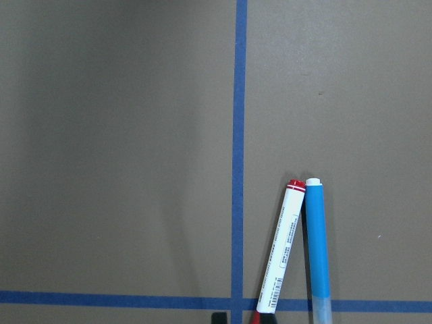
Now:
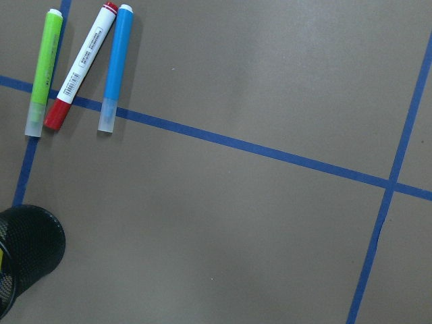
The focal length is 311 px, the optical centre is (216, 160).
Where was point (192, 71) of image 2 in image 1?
[401, 235]
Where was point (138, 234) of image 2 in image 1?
out of view
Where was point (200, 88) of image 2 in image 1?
[415, 251]
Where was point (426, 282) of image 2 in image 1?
out of view
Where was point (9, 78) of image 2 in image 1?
[190, 297]
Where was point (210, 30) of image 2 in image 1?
[408, 181]
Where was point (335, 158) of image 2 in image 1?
out of view
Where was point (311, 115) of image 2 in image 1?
out of view
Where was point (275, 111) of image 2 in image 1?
out of view
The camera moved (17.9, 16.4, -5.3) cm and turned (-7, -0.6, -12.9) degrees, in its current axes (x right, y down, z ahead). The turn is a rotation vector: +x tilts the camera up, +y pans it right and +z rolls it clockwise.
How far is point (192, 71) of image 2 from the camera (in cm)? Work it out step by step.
Match in image 1: (401, 235)
Lens distortion: small
Without the rotation = (401, 235) rotated by (7, 0.6, 12.9) degrees = (383, 235)
Disparity in x = 383 - 192 = 191 px
Pixels from centre = 383 - 216 = 167 px
Depth = (focal length * move right - pixels from centre * move ahead) / disparity = (311 * 17.9 - 167 * (-5.3)) / 191 = (5566.9 - (-885.1)) / 191 = 6452 / 191 = 33.8 cm
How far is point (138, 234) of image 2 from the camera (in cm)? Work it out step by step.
Match in image 1: out of view, so can't triangulate
Depth ≈ 34.2 cm
